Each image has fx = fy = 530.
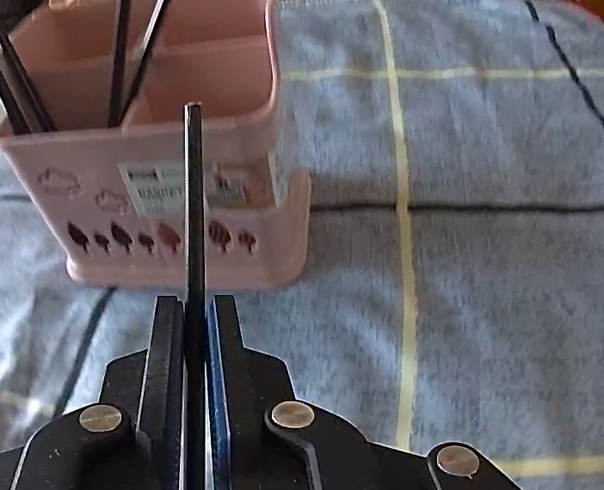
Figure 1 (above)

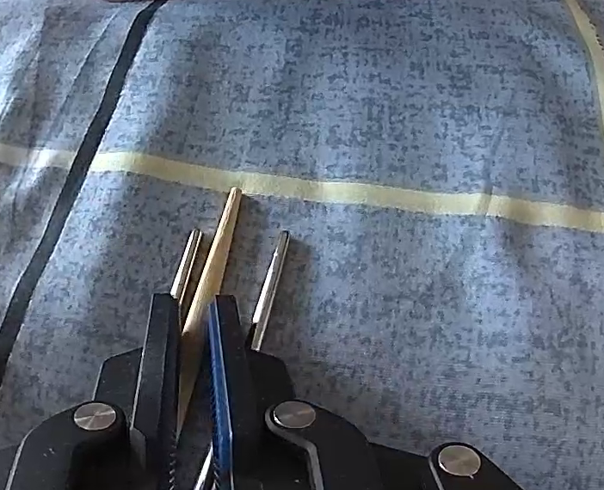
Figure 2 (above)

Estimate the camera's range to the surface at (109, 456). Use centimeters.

roughly 7.3 centimeters

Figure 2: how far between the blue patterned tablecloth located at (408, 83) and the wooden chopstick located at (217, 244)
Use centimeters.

roughly 8.0 centimeters

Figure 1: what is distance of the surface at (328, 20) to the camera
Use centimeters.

roughly 48.6 centimeters

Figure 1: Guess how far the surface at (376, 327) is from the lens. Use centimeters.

roughly 26.1 centimeters

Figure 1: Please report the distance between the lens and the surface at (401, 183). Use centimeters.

roughly 32.9 centimeters

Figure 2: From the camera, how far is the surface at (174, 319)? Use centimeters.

roughly 10.9 centimeters

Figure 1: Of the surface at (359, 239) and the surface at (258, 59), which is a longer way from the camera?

the surface at (359, 239)

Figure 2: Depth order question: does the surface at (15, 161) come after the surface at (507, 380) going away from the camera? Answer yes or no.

yes

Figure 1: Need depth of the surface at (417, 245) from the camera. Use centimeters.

roughly 29.5 centimeters

